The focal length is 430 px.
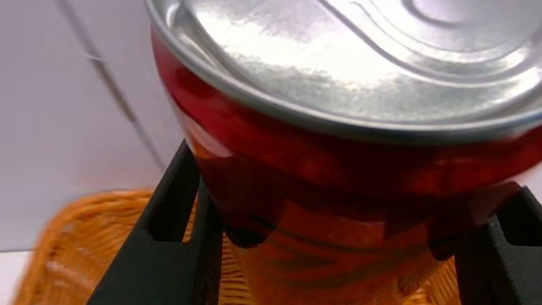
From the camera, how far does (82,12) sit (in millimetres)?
196

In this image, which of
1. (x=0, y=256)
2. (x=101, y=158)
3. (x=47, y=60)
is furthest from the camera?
(x=0, y=256)

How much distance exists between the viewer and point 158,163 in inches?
11.38

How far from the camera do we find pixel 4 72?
227 mm

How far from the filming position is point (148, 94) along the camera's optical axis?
23.7 cm

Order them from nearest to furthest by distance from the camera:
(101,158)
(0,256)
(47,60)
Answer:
(47,60), (101,158), (0,256)

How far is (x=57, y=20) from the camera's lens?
20.0cm

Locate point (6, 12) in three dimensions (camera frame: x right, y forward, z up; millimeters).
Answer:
(-121, 197, 65)

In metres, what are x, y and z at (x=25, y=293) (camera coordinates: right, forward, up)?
(-0.150, 0.271, -0.086)

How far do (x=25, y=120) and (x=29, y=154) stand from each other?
0.036 meters

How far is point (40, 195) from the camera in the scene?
1.059 ft

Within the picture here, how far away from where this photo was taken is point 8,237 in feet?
1.237

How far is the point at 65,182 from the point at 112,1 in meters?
0.166

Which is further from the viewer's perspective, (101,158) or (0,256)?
(0,256)

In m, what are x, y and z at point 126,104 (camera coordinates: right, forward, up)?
(-0.082, 0.244, 0.028)

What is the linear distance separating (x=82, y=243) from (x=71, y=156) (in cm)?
6.5

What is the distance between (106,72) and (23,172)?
0.409 feet

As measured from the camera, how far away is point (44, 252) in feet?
0.939

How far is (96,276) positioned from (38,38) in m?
0.179

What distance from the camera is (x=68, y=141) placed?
27.2 cm
